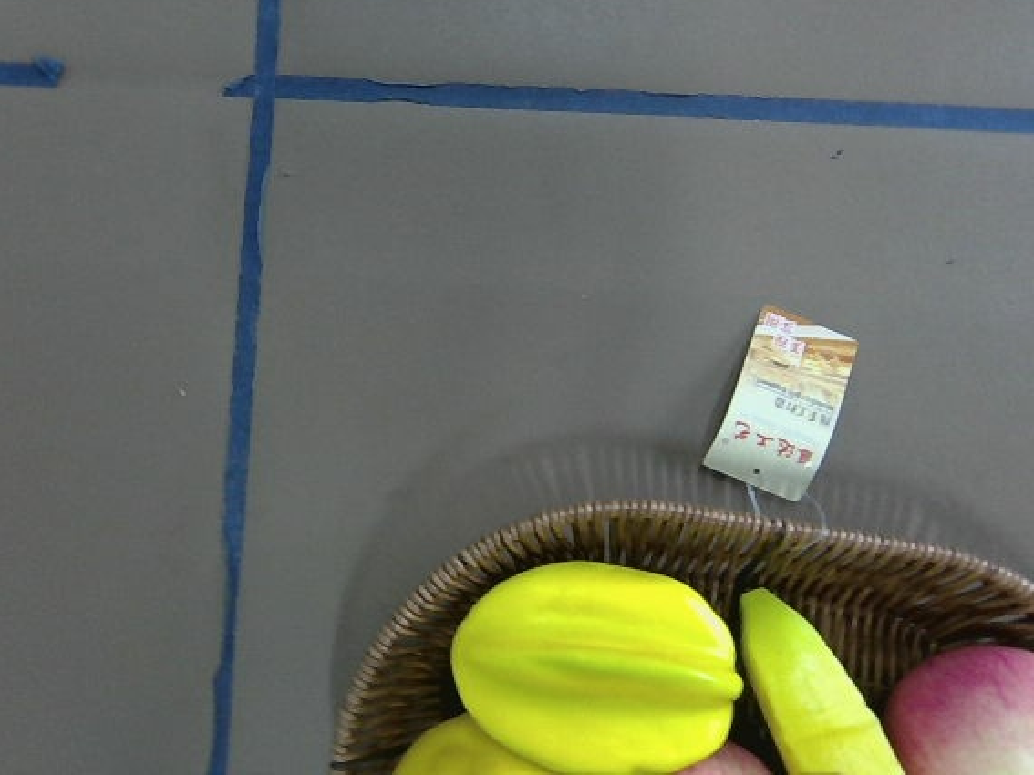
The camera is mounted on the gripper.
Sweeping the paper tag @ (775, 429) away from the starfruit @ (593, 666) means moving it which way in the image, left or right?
right

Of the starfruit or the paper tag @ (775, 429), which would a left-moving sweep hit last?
the starfruit

